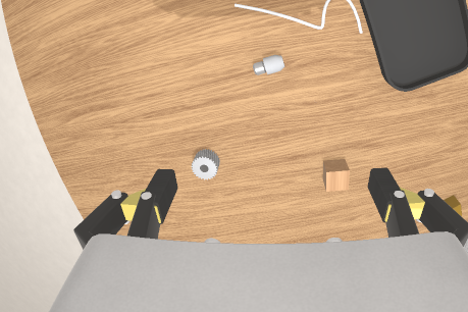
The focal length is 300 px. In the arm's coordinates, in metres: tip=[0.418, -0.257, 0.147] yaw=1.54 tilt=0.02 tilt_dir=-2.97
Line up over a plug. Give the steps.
Plug: pixel (269, 65)
Going straight down, the gripper lands at: (273, 73)
Offset right in the image ≈ -0.004 m
Offset up in the image ≈ 0.011 m
Image right, in the arm's axes = (cos(yaw), sin(yaw)) = (cos(1.54), sin(1.54)) = (0.031, 1.000)
Image up, in the arm's axes = (-sin(yaw), cos(yaw)) = (-1.000, 0.031)
Move = offset right * image right + offset up * image up = -0.004 * (0.031, 1.000) + 0.011 * (-1.000, 0.031) = (-0.011, -0.004) m
New position = tip + move = (0.418, -0.257) + (-0.011, -0.004) = (0.407, -0.261) m
Length of the move = sqrt((-0.011)^2 + (-0.004)^2) = 0.012 m
Lined up already (within 0.02 m)? 0.012 < 0.02, so yes
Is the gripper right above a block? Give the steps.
Block: pixel (335, 174)
Going straight down, the gripper lands at: (273, 73)
Offset right in the image ≈ 0.082 m
Offset up in the image ≈ -0.129 m
Image right, in the arm's axes = (cos(yaw), sin(yaw)) = (cos(1.54), sin(1.54)) = (0.031, 1.000)
Image up, in the arm's axes = (-sin(yaw), cos(yaw)) = (-1.000, 0.031)
Move = offset right * image right + offset up * image up = 0.082 * (0.031, 1.000) + (-0.129) * (-1.000, 0.031) = (0.132, 0.078) m
New position = tip + move = (0.418, -0.257) + (0.132, 0.078) = (0.550, -0.179) m
Length of the move = sqrt(0.132^2 + 0.078^2) = 0.153 m
Lined up (within 0.02 m)? 0.153 >= 0.02, so no
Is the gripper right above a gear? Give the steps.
Gear: pixel (205, 159)
Going straight down, the gripper lands at: (273, 73)
Offset right in the image ≈ -0.088 m
Offset up in the image ≈ -0.111 m
Image right, in the arm's axes = (cos(yaw), sin(yaw)) = (cos(1.54), sin(1.54)) = (0.031, 1.000)
Image up, in the arm's axes = (-sin(yaw), cos(yaw)) = (-1.000, 0.031)
Move = offset right * image right + offset up * image up = -0.088 * (0.031, 1.000) + (-0.111) * (-1.000, 0.031) = (0.108, -0.091) m
New position = tip + move = (0.418, -0.257) + (0.108, -0.091) = (0.526, -0.348) m
Length of the move = sqrt(0.108^2 + (-0.091)^2) = 0.141 m
Lined up (within 0.02 m)? 0.141 >= 0.02, so no
